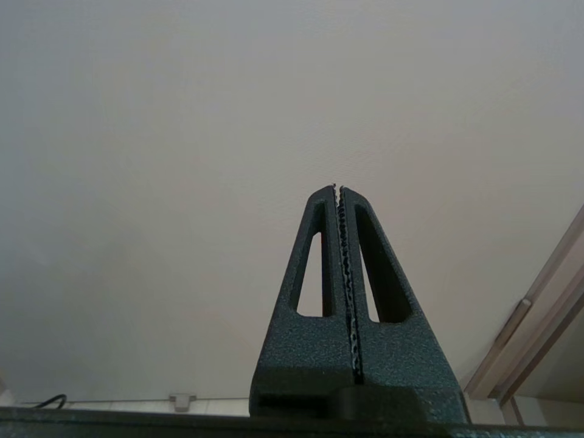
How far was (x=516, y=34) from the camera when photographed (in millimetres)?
388

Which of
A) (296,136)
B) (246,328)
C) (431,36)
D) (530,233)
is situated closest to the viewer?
(431,36)

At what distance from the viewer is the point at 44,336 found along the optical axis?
0.724 m

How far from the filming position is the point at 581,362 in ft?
2.216

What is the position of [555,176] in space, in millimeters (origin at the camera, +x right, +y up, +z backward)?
(339, 55, -486)

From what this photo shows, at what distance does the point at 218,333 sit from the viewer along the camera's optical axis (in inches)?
27.73

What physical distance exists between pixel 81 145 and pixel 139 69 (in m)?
0.132

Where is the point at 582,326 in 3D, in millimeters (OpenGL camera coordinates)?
(481, -179, -618)

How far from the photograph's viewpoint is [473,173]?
0.488m

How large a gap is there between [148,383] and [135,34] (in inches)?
27.67

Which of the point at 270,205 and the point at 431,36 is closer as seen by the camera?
the point at 431,36

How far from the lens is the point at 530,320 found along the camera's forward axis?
0.635 meters

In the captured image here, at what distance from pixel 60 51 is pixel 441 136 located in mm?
440

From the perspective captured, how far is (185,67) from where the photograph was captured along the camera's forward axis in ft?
1.383

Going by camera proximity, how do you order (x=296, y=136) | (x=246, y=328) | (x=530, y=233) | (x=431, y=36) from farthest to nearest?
(x=246, y=328)
(x=530, y=233)
(x=296, y=136)
(x=431, y=36)

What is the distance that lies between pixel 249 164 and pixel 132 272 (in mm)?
281

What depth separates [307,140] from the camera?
0.469 metres

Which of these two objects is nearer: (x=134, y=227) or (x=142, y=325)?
(x=134, y=227)

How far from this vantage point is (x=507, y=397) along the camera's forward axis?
0.772m

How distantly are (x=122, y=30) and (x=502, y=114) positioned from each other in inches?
16.91

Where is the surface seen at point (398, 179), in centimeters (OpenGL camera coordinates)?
(13.7, 5.1, -49.8)

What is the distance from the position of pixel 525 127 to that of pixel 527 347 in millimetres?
441

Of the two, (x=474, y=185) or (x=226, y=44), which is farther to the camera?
(x=474, y=185)
